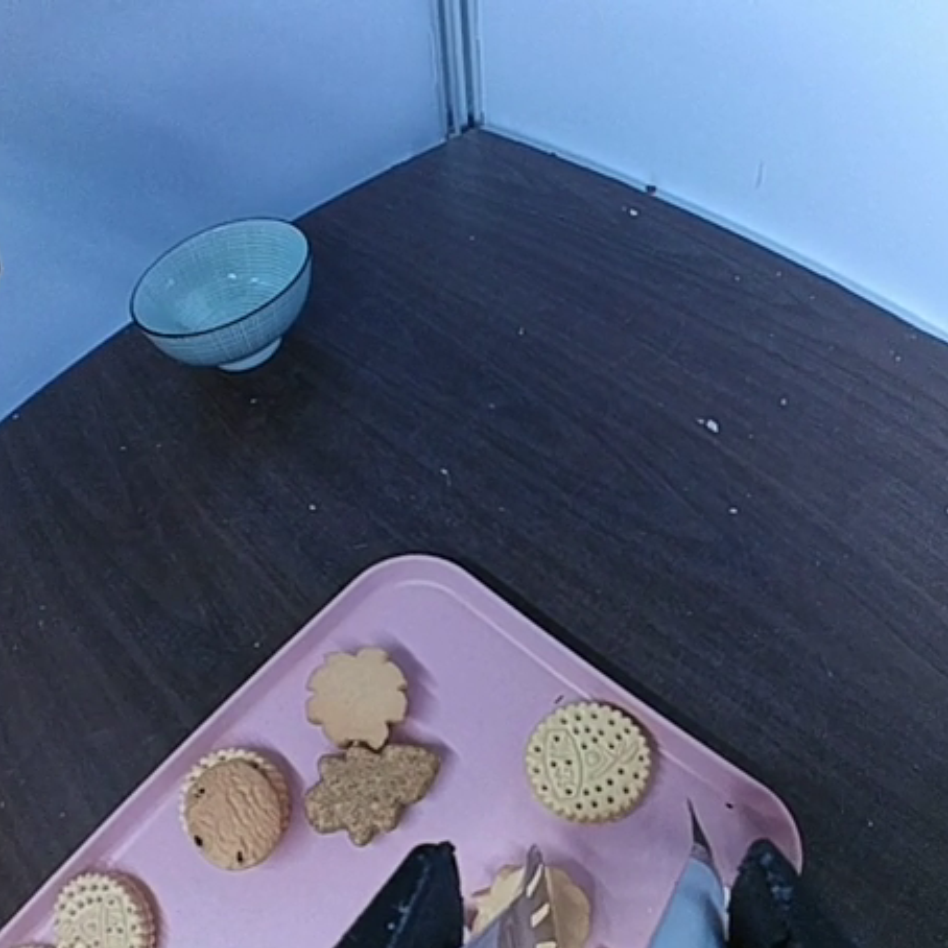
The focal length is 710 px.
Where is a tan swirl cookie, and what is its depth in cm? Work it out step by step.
Pixel: (587, 756)
Edges: (527, 762), (650, 762)
Apparent size = 650 - 527 = 123 px
Physical size ≈ 4.7 cm
Depth = focal length · physical size / apparent size = 710 · 4.7 / 123 = 27.1 cm
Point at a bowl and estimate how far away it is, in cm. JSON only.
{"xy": [222, 297], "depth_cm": 39.3}
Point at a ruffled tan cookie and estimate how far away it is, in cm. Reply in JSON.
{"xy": [356, 704], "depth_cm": 26.2}
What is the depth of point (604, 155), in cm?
56.0
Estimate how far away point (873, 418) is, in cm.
38.3
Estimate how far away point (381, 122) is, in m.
0.56
